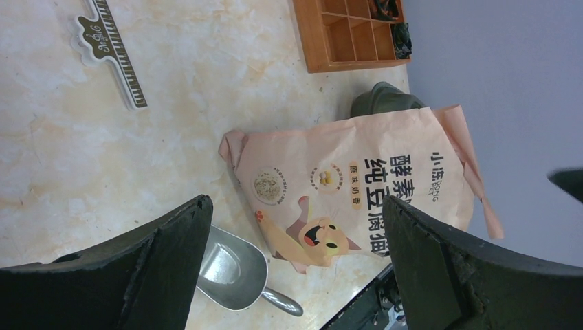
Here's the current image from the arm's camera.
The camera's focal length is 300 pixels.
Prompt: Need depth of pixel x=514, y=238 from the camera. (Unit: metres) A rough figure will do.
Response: approximately 0.81m

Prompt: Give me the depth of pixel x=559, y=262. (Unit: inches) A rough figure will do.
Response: approximately 30in

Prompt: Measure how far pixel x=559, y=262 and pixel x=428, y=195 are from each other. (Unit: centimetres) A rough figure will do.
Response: approximately 71cm

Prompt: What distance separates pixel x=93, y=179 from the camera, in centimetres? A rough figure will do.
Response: approximately 30cm

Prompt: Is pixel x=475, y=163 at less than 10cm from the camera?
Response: no

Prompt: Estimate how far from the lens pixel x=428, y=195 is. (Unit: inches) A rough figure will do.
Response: approximately 13in

